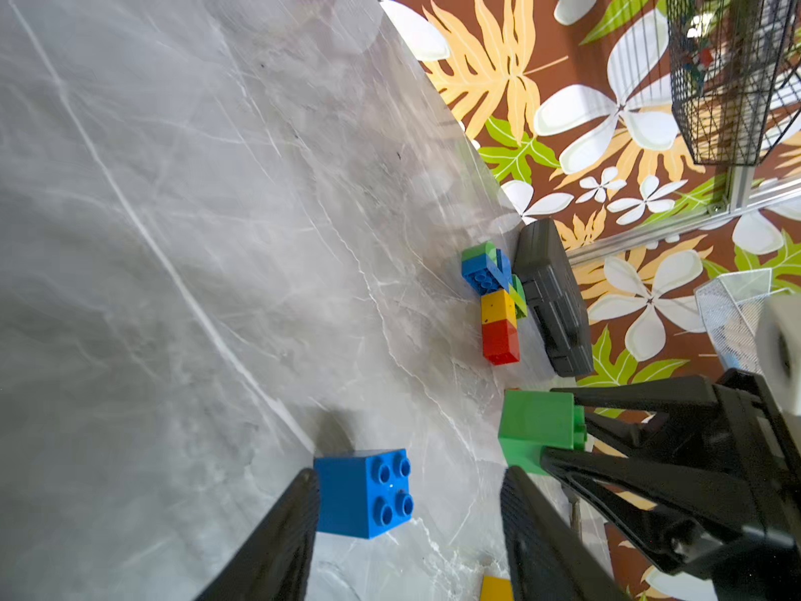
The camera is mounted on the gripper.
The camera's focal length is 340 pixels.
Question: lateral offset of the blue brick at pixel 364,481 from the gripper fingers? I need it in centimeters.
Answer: left 2 cm

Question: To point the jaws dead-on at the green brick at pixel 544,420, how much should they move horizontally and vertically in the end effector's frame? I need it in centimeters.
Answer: right 7 cm, down 5 cm

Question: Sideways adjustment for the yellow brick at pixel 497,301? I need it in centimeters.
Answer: right 11 cm

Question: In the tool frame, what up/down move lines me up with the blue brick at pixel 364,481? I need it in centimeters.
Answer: down 5 cm

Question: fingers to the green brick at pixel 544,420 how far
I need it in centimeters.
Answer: around 12 cm

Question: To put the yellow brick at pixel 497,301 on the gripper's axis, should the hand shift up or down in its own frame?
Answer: down

